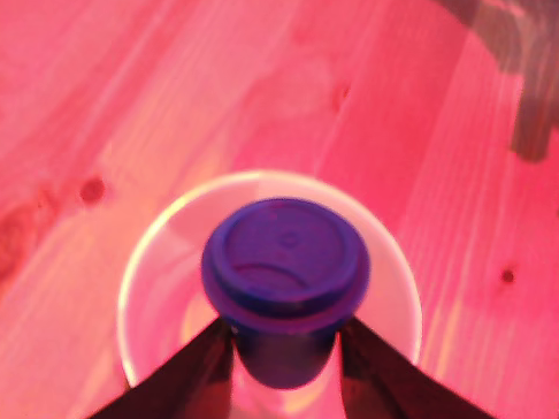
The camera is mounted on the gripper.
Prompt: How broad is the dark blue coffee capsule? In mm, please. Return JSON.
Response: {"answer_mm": 29}

